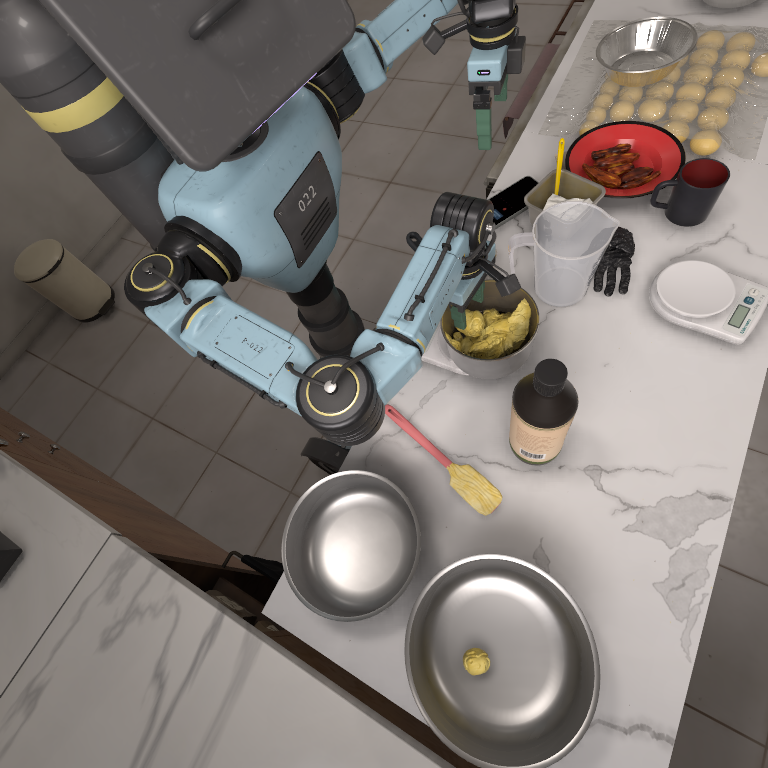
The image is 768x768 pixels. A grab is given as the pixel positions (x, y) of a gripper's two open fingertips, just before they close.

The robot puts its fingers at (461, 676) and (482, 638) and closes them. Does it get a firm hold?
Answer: Yes

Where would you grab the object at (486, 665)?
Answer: [[456, 648], [495, 672]]

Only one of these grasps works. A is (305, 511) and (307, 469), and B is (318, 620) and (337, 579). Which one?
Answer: B

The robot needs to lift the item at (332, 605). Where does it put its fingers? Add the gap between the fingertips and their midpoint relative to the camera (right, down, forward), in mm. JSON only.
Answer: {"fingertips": [[358, 511], [360, 464]], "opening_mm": 81, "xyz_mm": [-42, 175, 786]}

